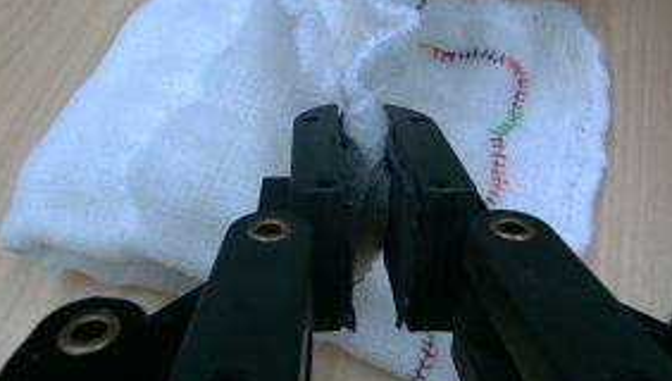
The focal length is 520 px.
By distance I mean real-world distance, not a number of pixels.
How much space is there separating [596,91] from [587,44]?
0.071ft

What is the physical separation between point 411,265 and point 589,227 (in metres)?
0.095

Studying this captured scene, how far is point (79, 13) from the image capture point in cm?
20.3

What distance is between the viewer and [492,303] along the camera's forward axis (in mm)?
68

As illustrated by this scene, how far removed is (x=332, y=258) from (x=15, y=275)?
0.120 metres

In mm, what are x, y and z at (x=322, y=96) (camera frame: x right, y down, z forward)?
(-3, -20, 106)

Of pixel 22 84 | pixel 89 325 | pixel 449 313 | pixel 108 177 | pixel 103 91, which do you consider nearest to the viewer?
pixel 89 325

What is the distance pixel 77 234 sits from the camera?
124 mm

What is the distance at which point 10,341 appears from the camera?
144 mm

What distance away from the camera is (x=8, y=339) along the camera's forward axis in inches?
5.69

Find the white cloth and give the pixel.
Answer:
[177, 153]

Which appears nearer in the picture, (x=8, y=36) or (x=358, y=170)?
(x=358, y=170)

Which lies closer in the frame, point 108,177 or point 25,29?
point 108,177

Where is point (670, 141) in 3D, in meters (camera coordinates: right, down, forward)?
(0.108, -0.016, 0.168)

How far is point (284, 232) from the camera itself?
2.92 inches

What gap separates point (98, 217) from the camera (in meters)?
0.124

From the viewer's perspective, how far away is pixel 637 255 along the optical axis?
0.151 meters
